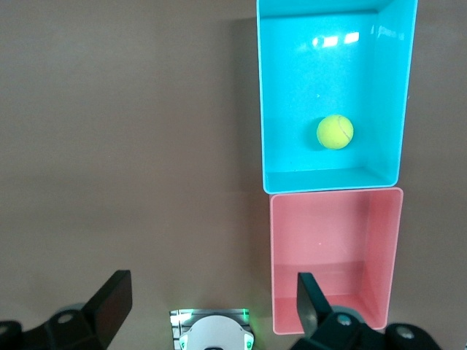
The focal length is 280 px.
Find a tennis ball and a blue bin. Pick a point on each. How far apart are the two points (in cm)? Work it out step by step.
Tennis ball: pixel (334, 133), depth ≈ 51.4 cm
Blue bin: pixel (334, 56), depth ≈ 52.9 cm
Offset across the image ≈ 14.7 cm
Depth offset = 52.9 - 51.4 = 1.5 cm
Total distance = √(offset across the image² + depth offset²) = √(14.7² + 1.5²) = 14.8 cm
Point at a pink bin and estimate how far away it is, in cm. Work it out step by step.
Location: (334, 235)
Opposite edges: (272, 263), (394, 259)
Apparent size = √((394 - 272)² + (263 - 259)²) = 122 px
Real size ≈ 25.3 cm
Distance from the camera = focal length × real size / apparent size = 280 × 25.3 / 122 = 58.1 cm
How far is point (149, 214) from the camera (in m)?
0.617
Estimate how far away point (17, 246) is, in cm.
63.8
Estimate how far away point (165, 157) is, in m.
0.582
